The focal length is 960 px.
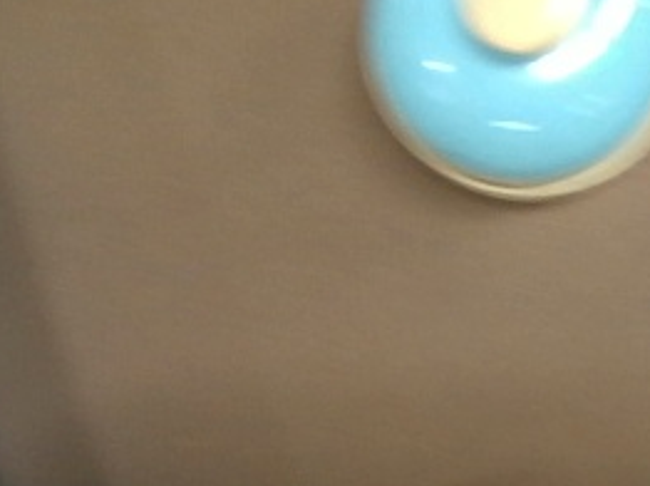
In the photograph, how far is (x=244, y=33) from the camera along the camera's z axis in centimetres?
21.5

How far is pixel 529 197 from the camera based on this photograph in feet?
0.63

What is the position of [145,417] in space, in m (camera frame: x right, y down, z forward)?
(-0.039, 0.039, 0.218)

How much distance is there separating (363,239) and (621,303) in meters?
0.06

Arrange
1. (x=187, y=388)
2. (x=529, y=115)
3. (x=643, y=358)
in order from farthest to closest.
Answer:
(x=187, y=388)
(x=643, y=358)
(x=529, y=115)

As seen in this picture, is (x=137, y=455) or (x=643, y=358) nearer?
(x=643, y=358)

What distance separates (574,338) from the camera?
19.8 cm

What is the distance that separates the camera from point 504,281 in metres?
0.20

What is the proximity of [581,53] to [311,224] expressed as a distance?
2.83 inches

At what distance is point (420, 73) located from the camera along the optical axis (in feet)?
0.58

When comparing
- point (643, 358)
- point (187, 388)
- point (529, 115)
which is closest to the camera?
point (529, 115)

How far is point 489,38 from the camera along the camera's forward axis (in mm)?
167

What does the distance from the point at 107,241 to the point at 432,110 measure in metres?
0.08

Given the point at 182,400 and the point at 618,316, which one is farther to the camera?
the point at 182,400

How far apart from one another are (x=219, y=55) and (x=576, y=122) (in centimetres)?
8.3

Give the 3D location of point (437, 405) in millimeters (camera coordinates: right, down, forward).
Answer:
(24, 35, 204)

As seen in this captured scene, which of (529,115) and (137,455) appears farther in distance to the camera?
(137,455)

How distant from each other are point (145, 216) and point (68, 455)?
56mm

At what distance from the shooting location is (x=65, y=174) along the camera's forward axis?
0.22 metres

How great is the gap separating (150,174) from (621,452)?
0.12 metres

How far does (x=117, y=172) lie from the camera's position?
0.22 meters

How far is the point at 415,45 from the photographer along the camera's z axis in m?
0.18

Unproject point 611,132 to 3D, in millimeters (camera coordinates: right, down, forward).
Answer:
(53, -21, 173)
